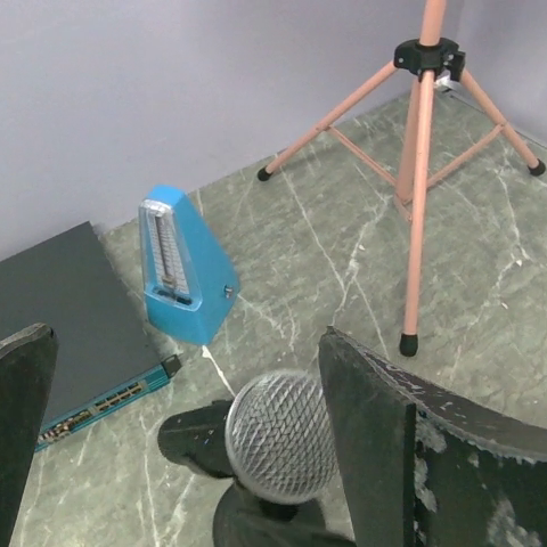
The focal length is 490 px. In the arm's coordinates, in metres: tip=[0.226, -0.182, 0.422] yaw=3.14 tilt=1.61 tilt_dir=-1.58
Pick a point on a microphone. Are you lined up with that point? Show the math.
Microphone: at (255, 439)
Where the gripper would land, going straight down: (242, 522)
Gap right in the image ≈ 0.017 m
Gap up in the image ≈ -0.005 m (measured in the arm's xy plane; from this camera angle, the point appears above the landing spot)
Image right, in the arm's axes = (cos(yaw), sin(yaw)) = (cos(3.14), sin(3.14)) = (-1.000, 0.002)
Image up, in the arm's axes = (-sin(yaw), cos(yaw)) = (-0.002, -1.000)
Move = gap right × image right + gap up × image up = 0.017 × (-1.000, 0.002) + (-0.005) × (-0.002, -1.000) = (-0.017, 0.005) m
Goal = tip + move = (0.226, -0.182) + (-0.017, 0.005) = (0.209, -0.177) m
Distance to move = √((-0.017)² + 0.005²) = 0.018 m
Lined up (within 0.02 m)? 0.018 < 0.02, so yes
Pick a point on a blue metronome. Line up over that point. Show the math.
Blue metronome: at (192, 285)
Where the gripper would land, going straight down: (242, 522)
Gap right in the image ≈ -0.056 m
Gap up in the image ≈ 0.289 m
Image right, in the arm's axes = (cos(yaw), sin(yaw)) = (cos(3.14), sin(3.14)) = (-1.000, 0.002)
Image up, in the arm's axes = (-sin(yaw), cos(yaw)) = (-0.002, -1.000)
Move = gap right × image right + gap up × image up = -0.056 × (-1.000, 0.002) + 0.289 × (-0.002, -1.000) = (0.055, -0.289) m
Goal = tip + move = (0.226, -0.182) + (0.055, -0.289) = (0.281, -0.471) m
Distance to move = √(0.055² + (-0.289)²) = 0.294 m
Lined up already (within 0.02 m)? 0.294 ≥ 0.02, so no
